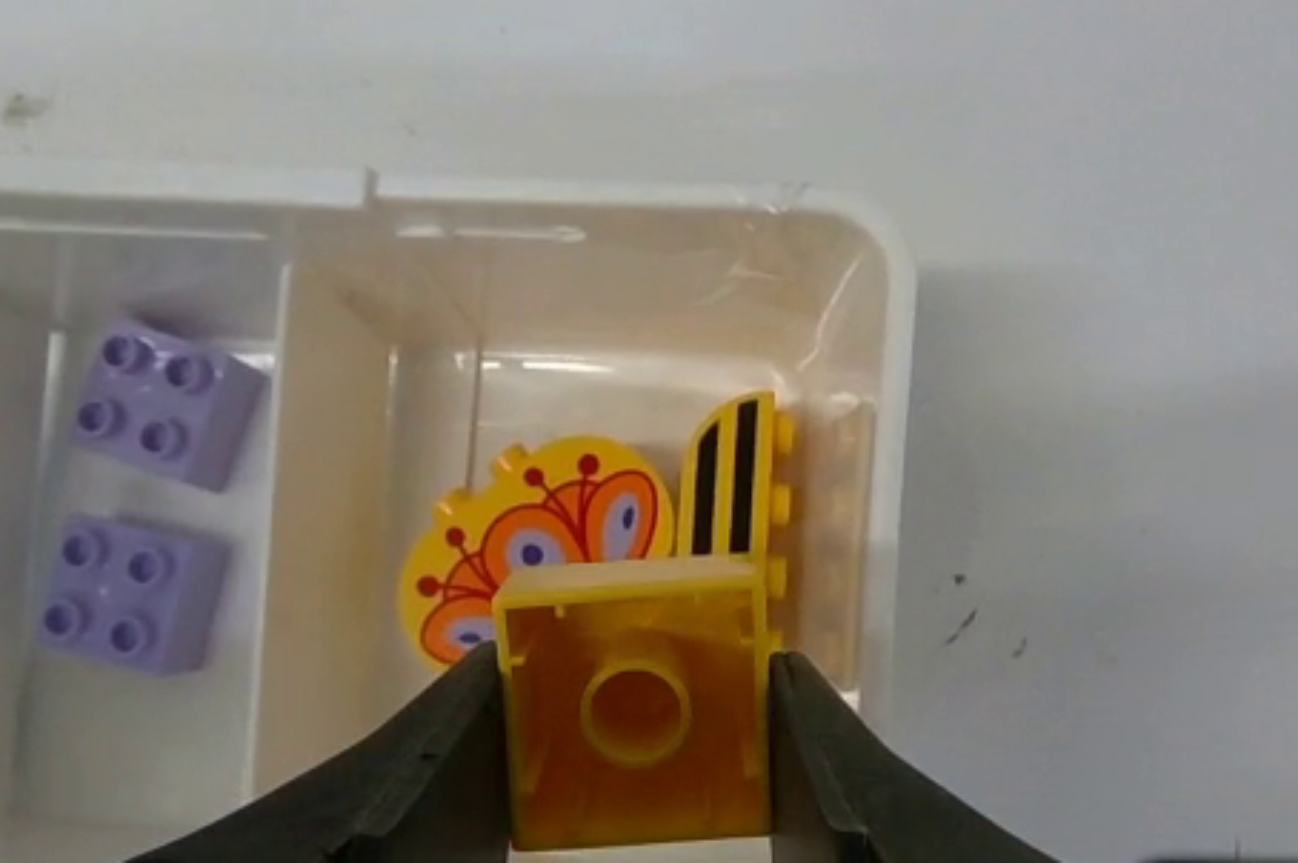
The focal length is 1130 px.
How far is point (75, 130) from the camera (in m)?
0.29
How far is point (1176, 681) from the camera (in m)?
0.26
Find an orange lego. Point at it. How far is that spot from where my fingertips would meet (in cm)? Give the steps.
Where the fingertips would meet: at (641, 676), depth ≈ 14.9 cm
Orange lego: at (633, 661), depth ≈ 12.5 cm
Forward = object depth − fingertip depth = 12.5 − 14.9 = -2.4 cm
Right of the fingertips ≈ 0.0 cm
Down from the fingertips ≈ -0.5 cm
Total distance = √(forward² + right² + down²) = √((-2.4)² + 0.0² + (-0.5)²) = 2.5 cm
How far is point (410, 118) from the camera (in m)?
0.28
